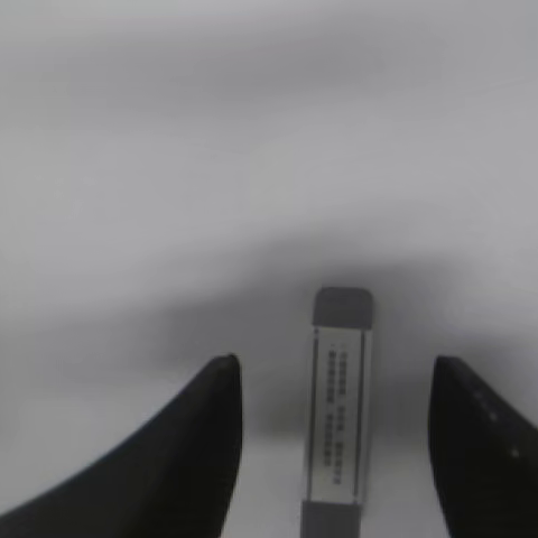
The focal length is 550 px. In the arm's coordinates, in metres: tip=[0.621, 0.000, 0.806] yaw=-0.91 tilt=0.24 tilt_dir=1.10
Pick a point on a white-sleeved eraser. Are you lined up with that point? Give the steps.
White-sleeved eraser: at (341, 419)
Where the gripper would land: (341, 378)
Offset right in the picture ≈ 0.001 m
Offset up in the picture ≈ -0.011 m
Picture right, in the arm's axes = (cos(yaw), sin(yaw)) = (cos(-0.91), sin(-0.91)) = (0.614, -0.790)
Picture up, in the arm's axes = (-sin(yaw), cos(yaw)) = (0.790, 0.614)
Move = offset right × picture right + offset up × picture up = 0.001 × (0.614, -0.790) + (-0.011) × (0.790, 0.614) = (-0.008, -0.008) m
Goal = tip + move = (0.621, 0.000) + (-0.008, -0.008) = (0.613, -0.008) m
Length of the move = √((-0.008)² + (-0.008)²) = 0.011 m
Lined up (within 0.02 m)? 0.011 < 0.02, so yes
